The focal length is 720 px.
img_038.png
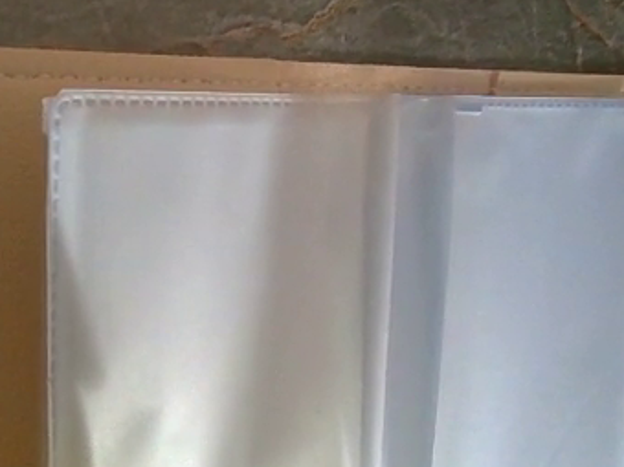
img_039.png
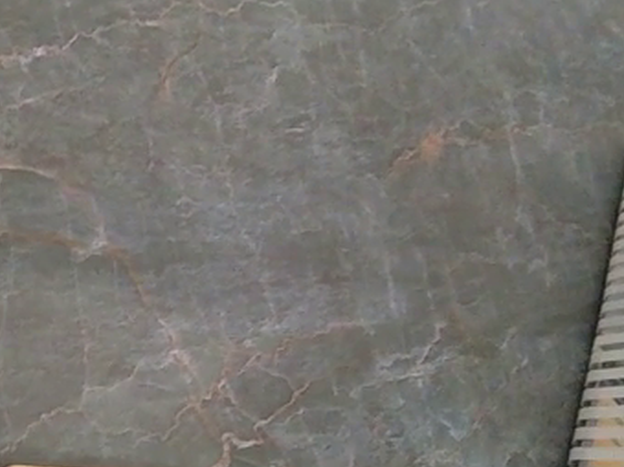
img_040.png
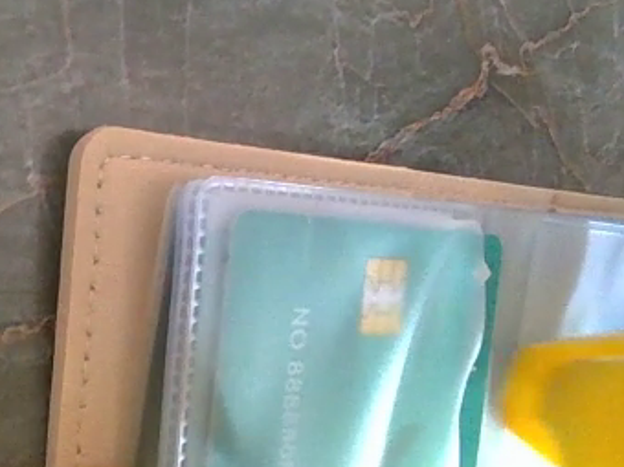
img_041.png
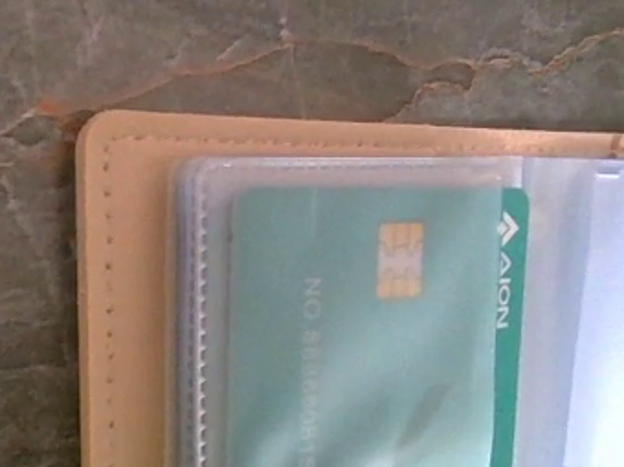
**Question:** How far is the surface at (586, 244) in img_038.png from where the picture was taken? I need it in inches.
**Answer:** 5.5

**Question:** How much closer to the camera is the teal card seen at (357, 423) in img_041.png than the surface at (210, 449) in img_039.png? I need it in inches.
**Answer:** 3.4

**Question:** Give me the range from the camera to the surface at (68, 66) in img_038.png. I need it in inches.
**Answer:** 3.6

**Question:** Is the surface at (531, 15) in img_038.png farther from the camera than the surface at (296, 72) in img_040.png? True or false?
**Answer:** true

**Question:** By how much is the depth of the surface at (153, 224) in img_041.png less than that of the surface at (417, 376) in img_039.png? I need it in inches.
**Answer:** 6.5

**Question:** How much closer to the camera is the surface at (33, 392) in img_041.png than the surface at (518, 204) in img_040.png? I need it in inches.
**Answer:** 2.2

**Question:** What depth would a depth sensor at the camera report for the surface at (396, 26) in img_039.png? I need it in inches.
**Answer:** 11.8

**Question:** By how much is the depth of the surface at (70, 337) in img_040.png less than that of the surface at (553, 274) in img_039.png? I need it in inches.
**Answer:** 10.2

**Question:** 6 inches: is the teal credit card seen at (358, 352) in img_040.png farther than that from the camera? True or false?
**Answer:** false

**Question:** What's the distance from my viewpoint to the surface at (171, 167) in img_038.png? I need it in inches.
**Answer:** 3.8

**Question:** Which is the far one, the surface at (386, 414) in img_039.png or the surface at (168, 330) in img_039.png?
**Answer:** surface at (386, 414) in img_039.png

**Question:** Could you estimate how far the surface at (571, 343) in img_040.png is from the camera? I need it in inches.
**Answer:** 5.1

